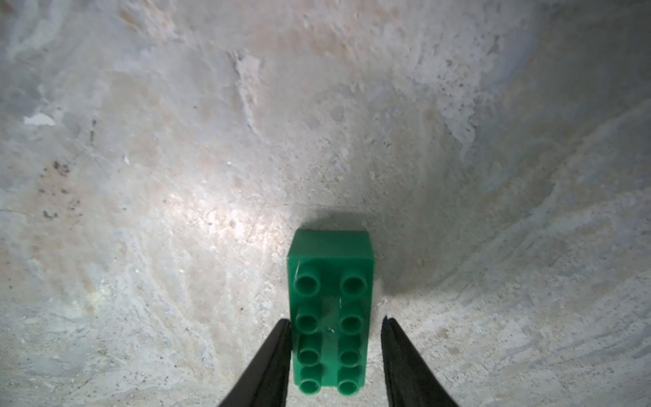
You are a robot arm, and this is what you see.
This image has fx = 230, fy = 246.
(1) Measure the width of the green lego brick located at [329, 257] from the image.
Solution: 1.2 inches
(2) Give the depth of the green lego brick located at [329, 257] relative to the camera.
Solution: 3.2 inches
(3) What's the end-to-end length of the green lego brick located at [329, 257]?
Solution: 2.5 inches
